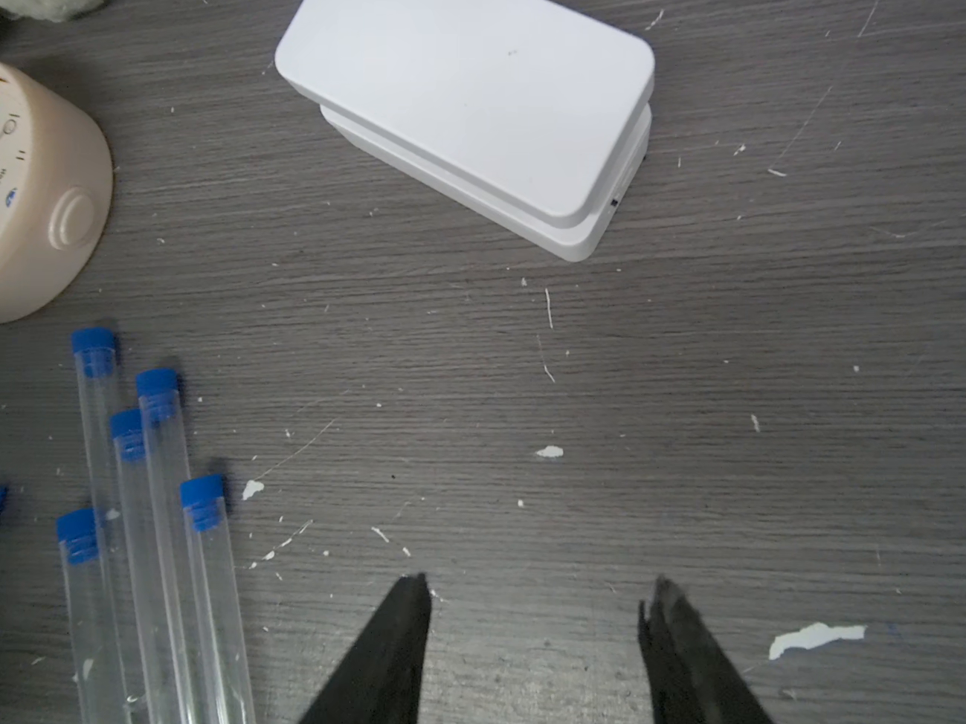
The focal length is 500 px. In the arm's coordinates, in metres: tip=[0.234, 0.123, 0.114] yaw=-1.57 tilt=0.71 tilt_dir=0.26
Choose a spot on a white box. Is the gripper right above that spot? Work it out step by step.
White box: pixel (480, 85)
Spot straight below the gripper: (612, 517)
Gap right in the picture ≈ -0.038 m
Gap up in the picture ≈ 0.142 m
Picture right, in the arm's axes = (cos(yaw), sin(yaw)) = (cos(-1.57), sin(-1.57)) = (0.001, -1.000)
Picture up, in the arm's axes = (-sin(yaw), cos(yaw)) = (1.000, 0.001)
Move = gap right * picture right + gap up * picture up = -0.038 * (0.001, -1.000) + 0.142 * (1.000, 0.001) = (0.142, 0.038) m
New position = tip + move = (0.234, 0.123) + (0.142, 0.038) = (0.376, 0.161) m
Length of the move = sqrt(0.142^2 + 0.038^2) = 0.147 m
Lined up (within 0.02 m)? 0.147 >= 0.02, so no
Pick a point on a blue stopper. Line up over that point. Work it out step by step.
Blue stopper: pixel (202, 491)
Spot straight below the gripper: (612, 517)
Gap right in the picture ≈ -0.174 m
Gap up in the picture ≈ 0.006 m
Picture right, in the arm's axes = (cos(yaw), sin(yaw)) = (cos(-1.57), sin(-1.57)) = (0.001, -1.000)
Picture up, in the arm's axes = (-sin(yaw), cos(yaw)) = (1.000, 0.001)
Move = gap right * picture right + gap up * picture up = -0.174 * (0.001, -1.000) + 0.006 * (1.000, 0.001) = (0.006, 0.174) m
New position = tip + move = (0.234, 0.123) + (0.006, 0.174) = (0.240, 0.297) m
Length of the move = sqrt(0.006^2 + 0.174^2) = 0.174 m
Lined up to begin with (within 0.02 m)? 0.174 >= 0.02, so no
